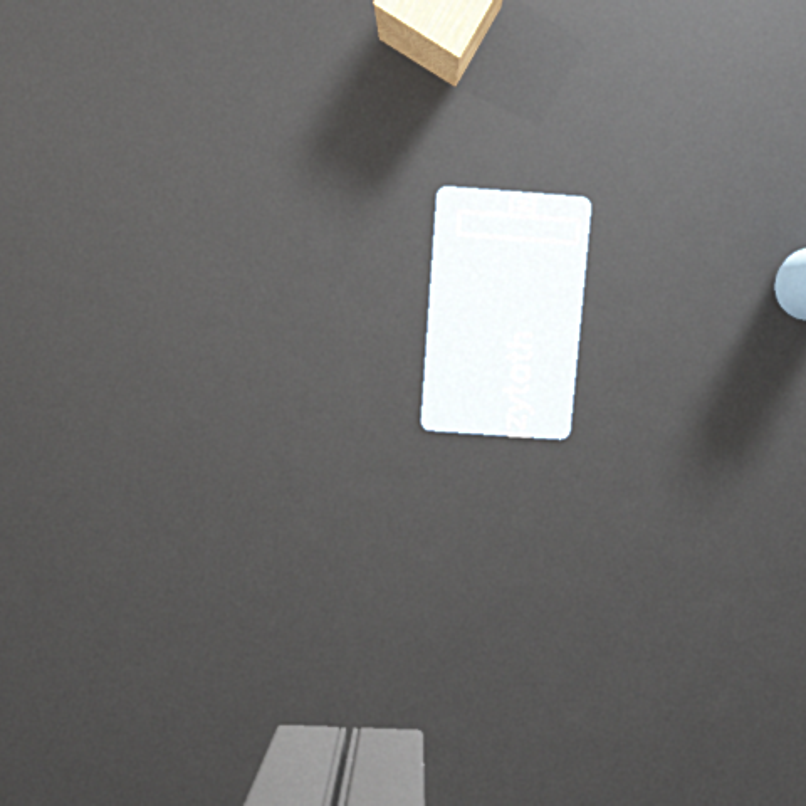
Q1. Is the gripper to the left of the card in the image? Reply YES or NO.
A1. YES

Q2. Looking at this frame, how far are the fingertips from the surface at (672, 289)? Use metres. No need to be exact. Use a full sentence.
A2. Measured at the fingertips, my distance to the surface at (672, 289) is 0.22 m.

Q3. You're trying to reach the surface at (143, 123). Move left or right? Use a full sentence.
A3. Aligning the TCP with the surface at (143, 123) requires a shift to the left.

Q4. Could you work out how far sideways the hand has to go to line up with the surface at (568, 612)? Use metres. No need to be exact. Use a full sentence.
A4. For the fingers to line up with the surface at (568, 612), the hand should shift 0.06 m to the right.

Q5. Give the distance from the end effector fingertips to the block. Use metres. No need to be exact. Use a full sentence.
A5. From the fingertips, the distance to the block comes to 0.21 m.

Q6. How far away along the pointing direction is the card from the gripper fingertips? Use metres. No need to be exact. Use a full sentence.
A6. The axial distance from the jaws to the card is 0.19 m.

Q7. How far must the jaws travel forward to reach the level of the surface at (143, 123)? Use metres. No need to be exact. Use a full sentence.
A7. The forward offset of the surface at (143, 123) from the gripper's fingertips along the gripper's pointing direction is 0.20 m.

